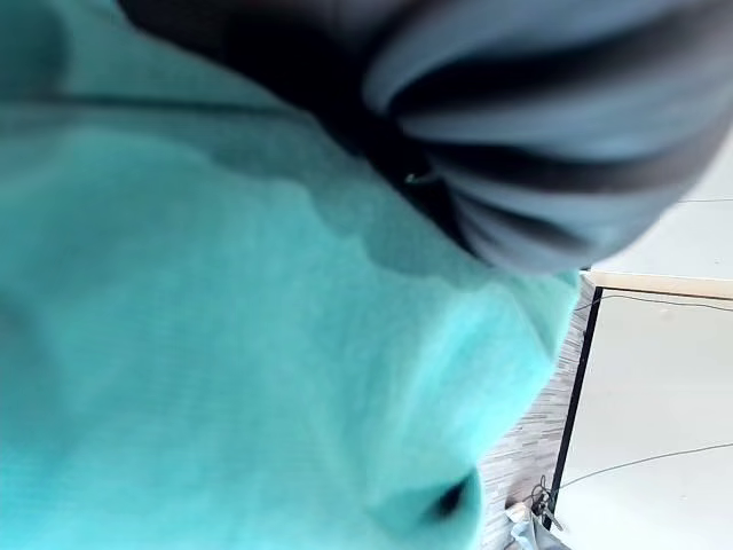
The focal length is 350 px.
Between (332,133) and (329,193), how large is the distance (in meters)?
0.012

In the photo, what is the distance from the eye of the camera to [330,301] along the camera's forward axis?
6.5 centimetres

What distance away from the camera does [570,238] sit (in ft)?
0.224

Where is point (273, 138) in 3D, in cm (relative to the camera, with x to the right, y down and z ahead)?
(-1.8, -2.6, 6.1)

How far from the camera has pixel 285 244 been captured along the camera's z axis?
2.39 inches

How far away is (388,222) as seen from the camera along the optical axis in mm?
68

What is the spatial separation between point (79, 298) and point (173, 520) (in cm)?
3.7

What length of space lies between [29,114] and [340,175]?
45 millimetres

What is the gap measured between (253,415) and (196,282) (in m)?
0.025

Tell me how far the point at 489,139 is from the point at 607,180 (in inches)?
0.81

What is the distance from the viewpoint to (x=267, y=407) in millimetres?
61

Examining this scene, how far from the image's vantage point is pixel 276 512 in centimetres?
6.2

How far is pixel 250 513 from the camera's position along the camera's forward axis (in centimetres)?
6.0

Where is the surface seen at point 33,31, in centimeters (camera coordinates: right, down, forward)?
(-4.8, -3.6, 4.7)

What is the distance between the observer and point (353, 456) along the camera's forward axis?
2.69 inches

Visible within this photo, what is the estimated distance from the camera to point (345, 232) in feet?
0.212

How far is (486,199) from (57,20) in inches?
2.82

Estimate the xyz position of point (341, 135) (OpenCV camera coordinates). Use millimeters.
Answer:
(-7, -28, 65)
